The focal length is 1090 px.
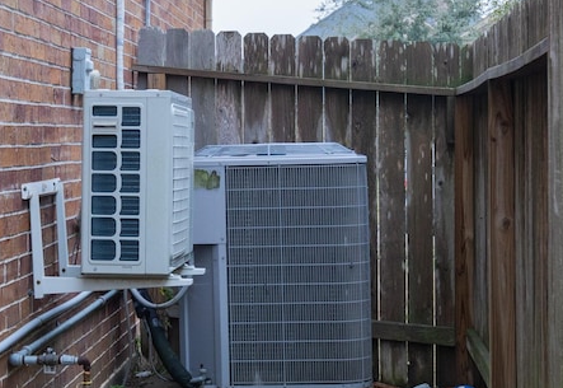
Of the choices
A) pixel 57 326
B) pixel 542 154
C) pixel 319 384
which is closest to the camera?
pixel 542 154

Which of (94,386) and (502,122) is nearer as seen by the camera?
(502,122)

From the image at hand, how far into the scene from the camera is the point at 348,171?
19.7ft

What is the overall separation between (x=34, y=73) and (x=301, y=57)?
2.50 m

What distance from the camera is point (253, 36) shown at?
6.96 m

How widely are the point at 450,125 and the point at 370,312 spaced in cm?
140

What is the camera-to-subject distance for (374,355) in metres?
7.04

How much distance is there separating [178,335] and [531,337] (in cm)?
283

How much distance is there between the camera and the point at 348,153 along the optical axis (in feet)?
20.1

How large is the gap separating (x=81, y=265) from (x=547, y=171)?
2043 millimetres

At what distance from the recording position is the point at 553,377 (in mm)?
3541

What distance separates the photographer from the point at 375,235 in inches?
274

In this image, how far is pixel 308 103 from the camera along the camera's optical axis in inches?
275

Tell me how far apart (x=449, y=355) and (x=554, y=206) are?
11.7ft

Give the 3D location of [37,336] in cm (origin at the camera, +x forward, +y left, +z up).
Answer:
(490, 110, -64)

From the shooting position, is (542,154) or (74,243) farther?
(74,243)

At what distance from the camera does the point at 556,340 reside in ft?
11.5

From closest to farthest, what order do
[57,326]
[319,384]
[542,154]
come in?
[542,154] → [57,326] → [319,384]

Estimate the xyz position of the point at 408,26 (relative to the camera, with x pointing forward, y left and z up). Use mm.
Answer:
(22242, -2585, 3414)

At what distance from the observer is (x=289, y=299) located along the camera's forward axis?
6.05 meters

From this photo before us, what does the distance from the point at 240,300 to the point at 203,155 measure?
85 centimetres

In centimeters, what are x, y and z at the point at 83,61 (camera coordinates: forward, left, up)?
(544, 99, 66)
